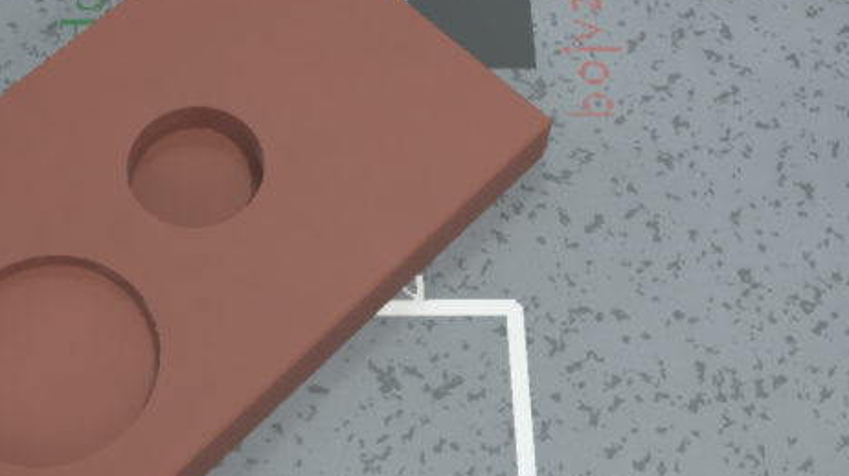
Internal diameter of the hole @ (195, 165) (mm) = 23
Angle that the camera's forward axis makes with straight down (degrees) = 26
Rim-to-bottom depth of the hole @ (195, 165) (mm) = 7
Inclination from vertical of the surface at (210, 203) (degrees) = 90
